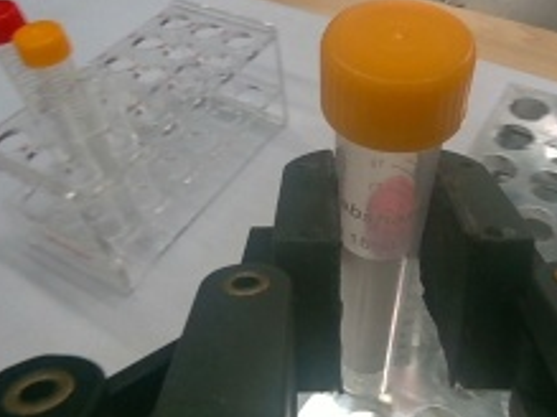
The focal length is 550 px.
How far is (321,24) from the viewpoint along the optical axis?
45.6cm

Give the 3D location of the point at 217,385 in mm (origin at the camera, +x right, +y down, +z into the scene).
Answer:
(-6, 17, 55)

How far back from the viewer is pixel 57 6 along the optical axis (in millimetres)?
518

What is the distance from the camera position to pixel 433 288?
0.088m

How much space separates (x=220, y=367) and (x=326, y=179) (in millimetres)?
39

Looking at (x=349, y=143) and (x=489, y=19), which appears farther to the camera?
(x=489, y=19)

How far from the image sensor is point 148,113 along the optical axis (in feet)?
0.934

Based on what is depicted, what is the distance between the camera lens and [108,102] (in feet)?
0.953

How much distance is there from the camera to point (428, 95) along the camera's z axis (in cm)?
6.0

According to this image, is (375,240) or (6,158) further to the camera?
(6,158)

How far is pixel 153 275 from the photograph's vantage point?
0.999 feet

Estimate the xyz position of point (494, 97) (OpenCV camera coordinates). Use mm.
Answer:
(152, -78, 372)

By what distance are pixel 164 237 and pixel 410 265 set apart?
230 mm

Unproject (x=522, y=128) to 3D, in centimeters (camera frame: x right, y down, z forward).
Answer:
(11.2, -3.7, 24.3)

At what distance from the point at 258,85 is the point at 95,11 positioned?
9.18 inches

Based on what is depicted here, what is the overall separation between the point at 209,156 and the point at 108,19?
0.239 meters

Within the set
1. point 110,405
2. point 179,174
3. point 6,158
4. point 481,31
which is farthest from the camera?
point 481,31

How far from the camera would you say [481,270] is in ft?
0.236

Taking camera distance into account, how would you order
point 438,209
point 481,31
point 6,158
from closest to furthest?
point 438,209 < point 6,158 < point 481,31

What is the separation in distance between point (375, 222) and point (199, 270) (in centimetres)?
22.9

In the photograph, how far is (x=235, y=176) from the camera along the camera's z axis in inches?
13.60

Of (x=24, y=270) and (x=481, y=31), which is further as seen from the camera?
(x=481, y=31)

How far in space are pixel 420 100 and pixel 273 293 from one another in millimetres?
29
